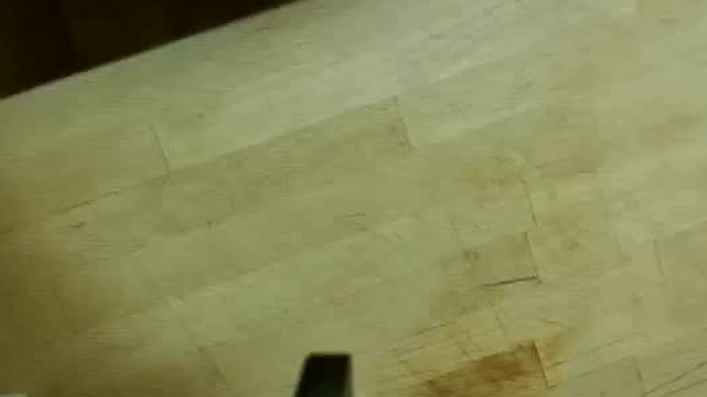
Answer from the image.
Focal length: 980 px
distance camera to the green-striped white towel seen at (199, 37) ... Not in view.
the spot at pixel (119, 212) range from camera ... 38.6 centimeters.
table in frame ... Yes.
